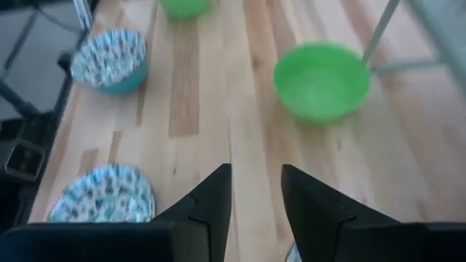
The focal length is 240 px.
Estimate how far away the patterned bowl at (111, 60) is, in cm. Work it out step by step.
True size ~ 12.3 cm
Opposite edges: (71, 61), (148, 61)
Apparent size = 148 - 71 = 77 px
Distance = focal length * true size / apparent size = 240 * 12.3 / 77 = 38.3 cm
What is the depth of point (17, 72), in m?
0.45
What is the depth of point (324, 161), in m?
0.29
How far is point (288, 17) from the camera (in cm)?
42.5
